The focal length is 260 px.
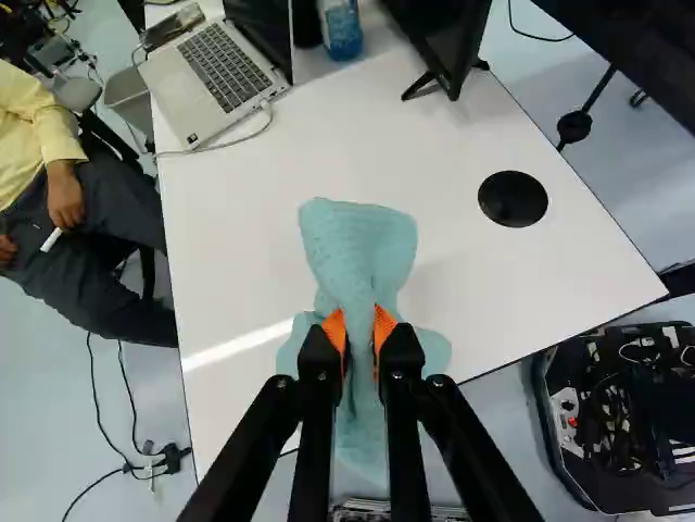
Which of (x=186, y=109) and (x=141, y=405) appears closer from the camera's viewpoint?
(x=186, y=109)

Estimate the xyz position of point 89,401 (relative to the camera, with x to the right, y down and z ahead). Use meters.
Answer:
(-1.246, 0.608, 1.170)

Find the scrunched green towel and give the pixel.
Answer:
(356, 238)

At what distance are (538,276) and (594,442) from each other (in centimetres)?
81.8

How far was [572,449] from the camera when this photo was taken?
76.8 centimetres

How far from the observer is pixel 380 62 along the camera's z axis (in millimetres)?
472

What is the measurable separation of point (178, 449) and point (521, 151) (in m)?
1.497

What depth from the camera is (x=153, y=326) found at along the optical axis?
0.803 meters

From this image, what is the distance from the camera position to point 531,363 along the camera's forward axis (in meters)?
0.947

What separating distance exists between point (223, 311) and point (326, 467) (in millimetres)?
315

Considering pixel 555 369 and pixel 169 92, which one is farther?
pixel 555 369

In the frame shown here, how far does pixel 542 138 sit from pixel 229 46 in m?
0.632

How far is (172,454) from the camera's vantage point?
40.96 inches

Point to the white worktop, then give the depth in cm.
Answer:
[239, 238], 38.9 cm

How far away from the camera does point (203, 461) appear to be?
0.960 feet

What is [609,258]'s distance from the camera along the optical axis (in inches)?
12.22

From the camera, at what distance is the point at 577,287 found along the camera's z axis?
0.302 meters

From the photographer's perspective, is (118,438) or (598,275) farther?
(118,438)

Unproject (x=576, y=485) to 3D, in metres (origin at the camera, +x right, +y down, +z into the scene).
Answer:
(0.663, 0.647, 0.754)
